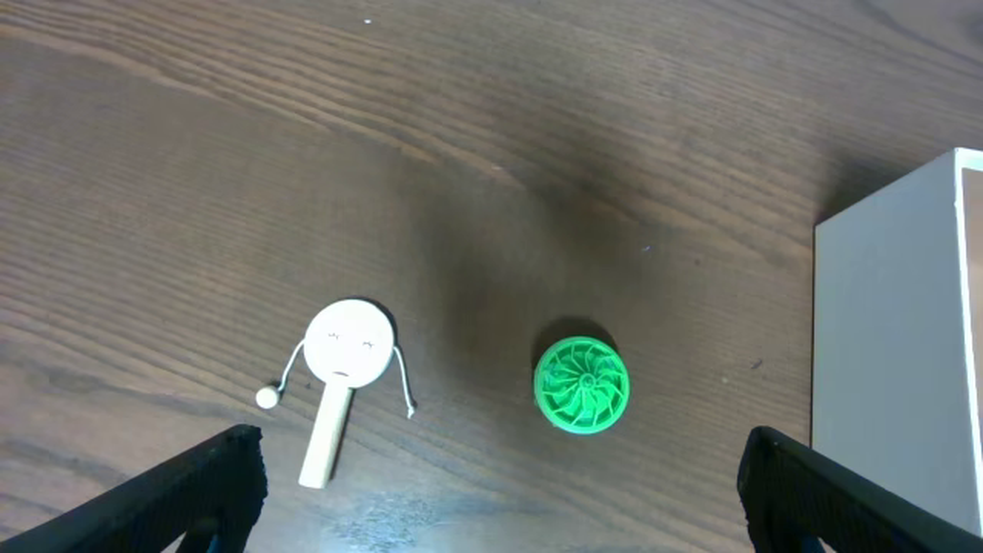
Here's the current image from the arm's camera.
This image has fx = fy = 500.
Putting the green ribbed disc and the white rattle in a lunchbox without changing their sideways order in the image, on which side does the white rattle end up: left or right?
=> Left
If a vertical line swept across the image from left to right, which would it hit last: the green ribbed disc or the white rattle?
=> The green ribbed disc
